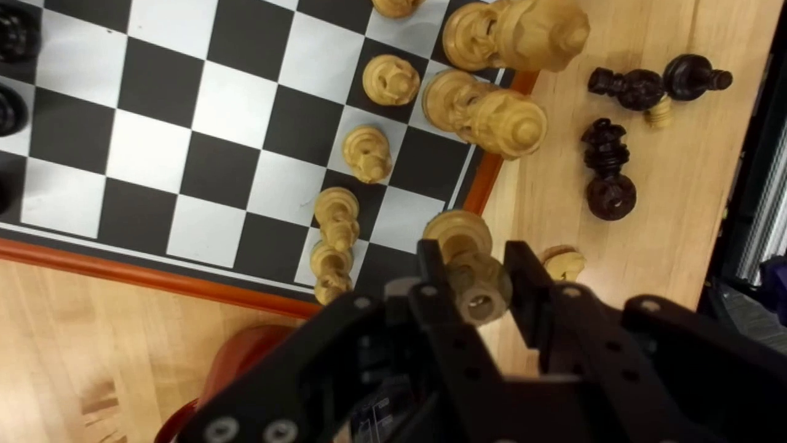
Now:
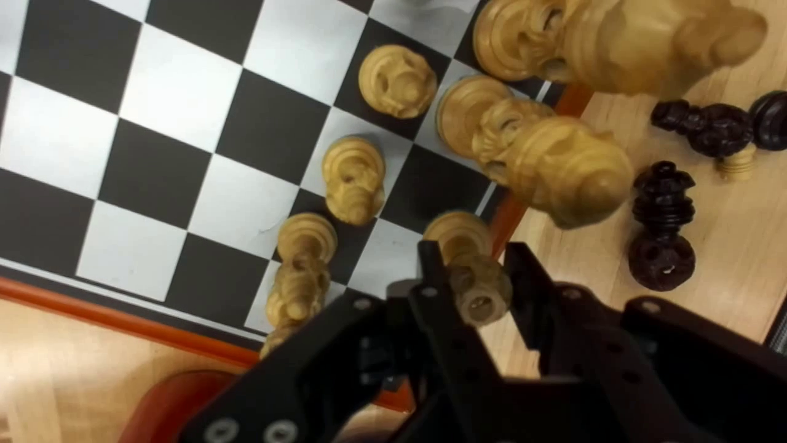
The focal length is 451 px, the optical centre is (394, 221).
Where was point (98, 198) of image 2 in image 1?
[180, 192]
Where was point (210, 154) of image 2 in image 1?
[259, 150]
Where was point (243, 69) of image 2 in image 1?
[278, 85]
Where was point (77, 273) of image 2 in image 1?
[167, 252]
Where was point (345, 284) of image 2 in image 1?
[368, 240]
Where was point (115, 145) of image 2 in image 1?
[190, 152]
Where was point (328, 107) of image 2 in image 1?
[342, 105]
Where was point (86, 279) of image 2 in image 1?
[174, 256]
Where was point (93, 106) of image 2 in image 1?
[172, 124]
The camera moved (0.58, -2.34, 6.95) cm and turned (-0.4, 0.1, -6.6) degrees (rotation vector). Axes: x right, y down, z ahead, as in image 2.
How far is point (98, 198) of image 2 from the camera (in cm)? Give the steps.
Same point in image 1: (180, 192)
Lens distortion: small
Corrected for the turn = (180, 192) rotated by (0.4, -0.1, 6.6) degrees = (184, 164)
Disparity in x = 184 - 98 = 86 px
Pixels from centre = 184 - 394 = -210 px
Depth = (focal length * move right - pixels from centre * move ahead) / disparity = (451 * 0.58 - (-210) * 6.95) / 86 = (261.58 - (-1459.5)) / 86 = 1721.08 / 86 = 20.0 cm
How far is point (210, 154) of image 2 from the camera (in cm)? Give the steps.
Same point in image 1: (259, 150)
Lens distortion: small
Corrected for the turn = (259, 150) rotated by (0.4, -0.1, 6.6) degrees = (267, 132)
Disparity in x = 267 - 210 = 57 px
Pixels from centre = 267 - 394 = -127 px
Depth = (focal length * move right - pixels from centre * move ahead) / disparity = (451 * 0.58 - (-127) * 6.95) / 57 = (261.58 - (-882.65)) / 57 = 1144.23 / 57 = 20.1 cm
